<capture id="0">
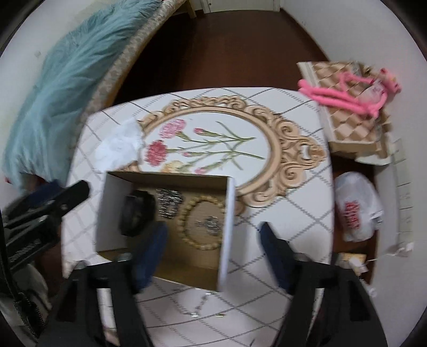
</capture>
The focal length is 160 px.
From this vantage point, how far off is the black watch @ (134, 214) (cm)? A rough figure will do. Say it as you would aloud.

Twenty centimetres

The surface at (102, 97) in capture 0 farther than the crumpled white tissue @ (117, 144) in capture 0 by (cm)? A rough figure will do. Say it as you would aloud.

Thirteen centimetres

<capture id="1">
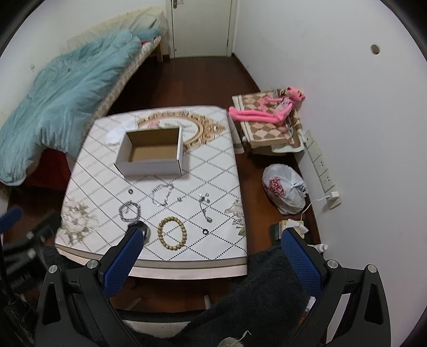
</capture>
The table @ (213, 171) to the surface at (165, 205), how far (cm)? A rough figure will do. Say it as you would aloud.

Sixteen centimetres

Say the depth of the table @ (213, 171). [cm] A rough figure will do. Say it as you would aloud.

Forty-five centimetres

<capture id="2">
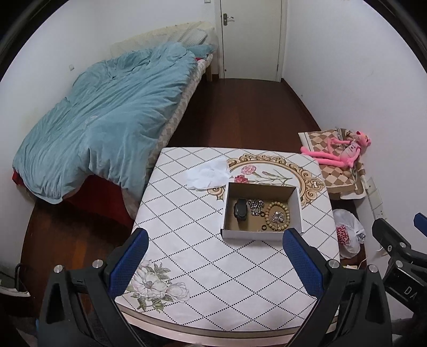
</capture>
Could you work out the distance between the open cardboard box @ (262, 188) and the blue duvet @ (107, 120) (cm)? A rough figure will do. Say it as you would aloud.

Fifty-two centimetres

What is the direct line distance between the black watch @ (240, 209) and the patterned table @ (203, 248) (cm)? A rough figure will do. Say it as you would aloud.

Thirteen centimetres

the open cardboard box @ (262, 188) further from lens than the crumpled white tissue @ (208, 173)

No

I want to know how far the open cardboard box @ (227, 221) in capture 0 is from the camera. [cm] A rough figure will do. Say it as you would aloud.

Fifteen centimetres

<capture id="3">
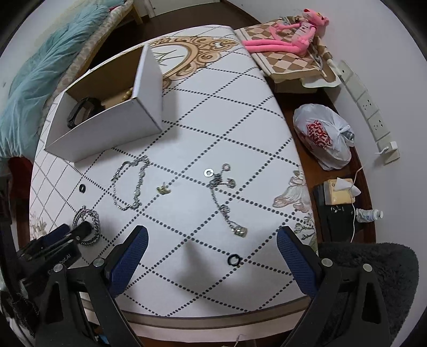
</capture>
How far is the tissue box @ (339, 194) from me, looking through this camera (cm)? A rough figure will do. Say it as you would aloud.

Forty-six centimetres

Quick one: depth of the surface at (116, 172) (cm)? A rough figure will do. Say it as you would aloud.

Nineteen centimetres

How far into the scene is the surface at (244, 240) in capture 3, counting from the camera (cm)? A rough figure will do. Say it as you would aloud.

Fifteen centimetres

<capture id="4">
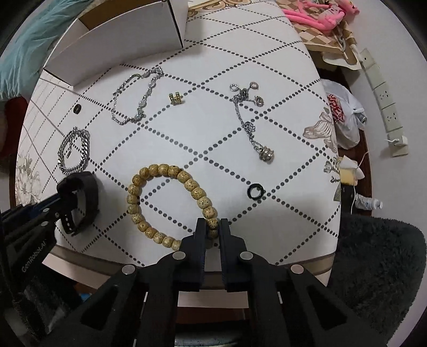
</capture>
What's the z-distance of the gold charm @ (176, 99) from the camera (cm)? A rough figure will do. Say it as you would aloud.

Thirteen centimetres

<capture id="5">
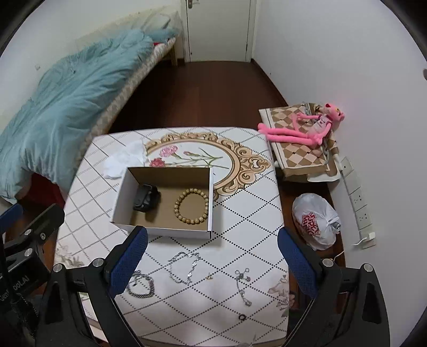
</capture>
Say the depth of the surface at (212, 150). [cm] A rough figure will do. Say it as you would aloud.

Forty-one centimetres

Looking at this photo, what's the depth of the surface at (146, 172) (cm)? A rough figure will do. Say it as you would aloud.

Thirty-two centimetres

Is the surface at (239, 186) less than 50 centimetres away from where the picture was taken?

Yes

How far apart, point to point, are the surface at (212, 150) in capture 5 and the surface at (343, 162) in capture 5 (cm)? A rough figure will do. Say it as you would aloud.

Sixty-seven centimetres

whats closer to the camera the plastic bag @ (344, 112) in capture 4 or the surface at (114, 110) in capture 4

The surface at (114, 110) in capture 4

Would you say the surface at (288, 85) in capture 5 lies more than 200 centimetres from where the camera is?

No

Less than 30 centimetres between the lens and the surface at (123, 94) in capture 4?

Yes

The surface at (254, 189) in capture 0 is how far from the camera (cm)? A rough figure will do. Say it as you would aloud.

Twenty-two centimetres

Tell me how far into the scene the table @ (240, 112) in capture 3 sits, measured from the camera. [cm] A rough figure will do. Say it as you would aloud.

Nineteen centimetres

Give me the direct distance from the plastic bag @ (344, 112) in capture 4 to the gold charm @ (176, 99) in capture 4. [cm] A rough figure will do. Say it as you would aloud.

Fifty-three centimetres

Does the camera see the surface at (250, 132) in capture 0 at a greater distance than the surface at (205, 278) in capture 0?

Yes

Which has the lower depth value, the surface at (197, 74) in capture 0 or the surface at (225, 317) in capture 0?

The surface at (225, 317) in capture 0

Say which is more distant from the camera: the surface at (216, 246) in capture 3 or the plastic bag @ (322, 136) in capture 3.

The plastic bag @ (322, 136) in capture 3

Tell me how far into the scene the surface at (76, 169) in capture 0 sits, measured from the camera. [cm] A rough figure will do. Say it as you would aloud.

Thirty-one centimetres

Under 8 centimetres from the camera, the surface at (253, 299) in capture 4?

Yes

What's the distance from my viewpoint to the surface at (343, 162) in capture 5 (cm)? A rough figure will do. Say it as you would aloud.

Sixty-one centimetres

